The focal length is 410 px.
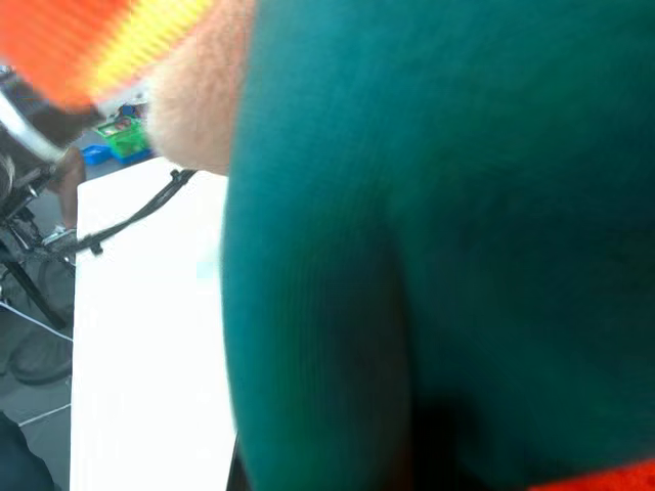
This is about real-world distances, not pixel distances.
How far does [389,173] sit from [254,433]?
1.71 inches

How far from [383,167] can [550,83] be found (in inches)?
0.92

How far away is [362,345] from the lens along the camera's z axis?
2.39 inches

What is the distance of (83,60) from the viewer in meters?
0.084

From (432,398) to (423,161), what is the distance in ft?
0.131

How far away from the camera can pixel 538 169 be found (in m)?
0.054

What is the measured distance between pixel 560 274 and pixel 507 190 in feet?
0.048

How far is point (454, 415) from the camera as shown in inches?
2.71

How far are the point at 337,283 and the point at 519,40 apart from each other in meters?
0.040

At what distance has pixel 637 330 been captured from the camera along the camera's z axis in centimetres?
5.4

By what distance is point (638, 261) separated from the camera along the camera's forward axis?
0.052 meters

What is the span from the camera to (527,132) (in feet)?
0.174

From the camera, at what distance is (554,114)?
52 millimetres

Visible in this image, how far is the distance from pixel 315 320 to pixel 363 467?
2.4 centimetres

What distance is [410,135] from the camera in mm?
55

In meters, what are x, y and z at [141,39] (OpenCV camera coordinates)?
(-0.036, -0.041, 0.080)

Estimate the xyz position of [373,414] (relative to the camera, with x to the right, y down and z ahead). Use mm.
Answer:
(8, 26, 61)

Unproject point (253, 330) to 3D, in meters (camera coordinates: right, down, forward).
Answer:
(-0.010, 0.013, 0.059)
